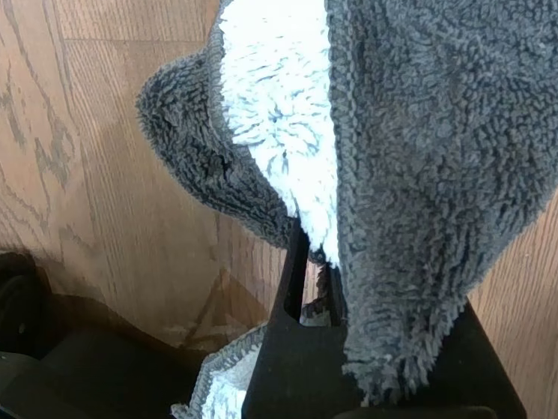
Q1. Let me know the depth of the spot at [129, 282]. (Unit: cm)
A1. 54.6cm

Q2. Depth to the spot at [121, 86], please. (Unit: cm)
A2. 45.3cm

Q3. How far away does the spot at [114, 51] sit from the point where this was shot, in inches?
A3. 17.3in

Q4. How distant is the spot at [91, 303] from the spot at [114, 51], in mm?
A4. 282mm

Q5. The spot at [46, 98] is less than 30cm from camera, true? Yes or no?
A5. no

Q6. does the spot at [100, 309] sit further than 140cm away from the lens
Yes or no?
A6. no

